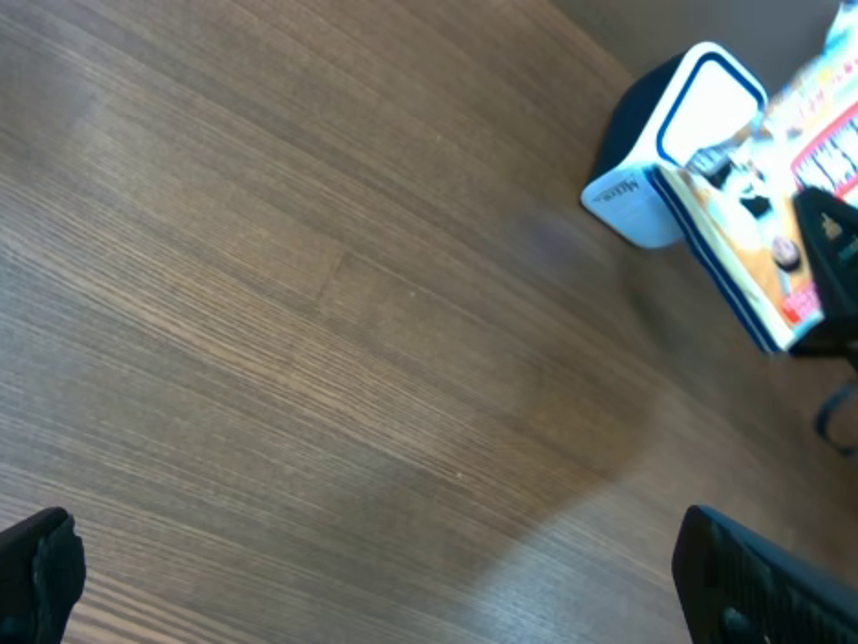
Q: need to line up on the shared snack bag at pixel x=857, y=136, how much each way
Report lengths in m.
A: Right by 0.283 m, up by 0.023 m
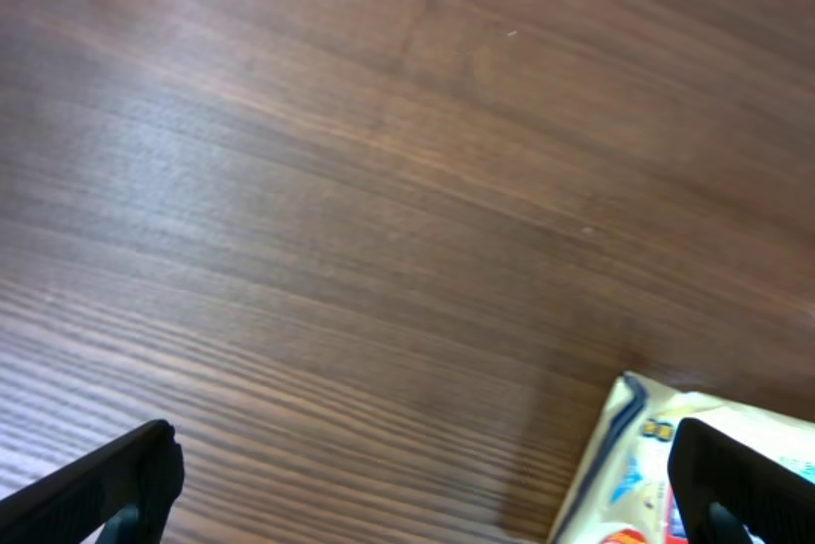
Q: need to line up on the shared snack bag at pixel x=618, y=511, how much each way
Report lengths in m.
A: Right by 0.107 m, down by 0.164 m
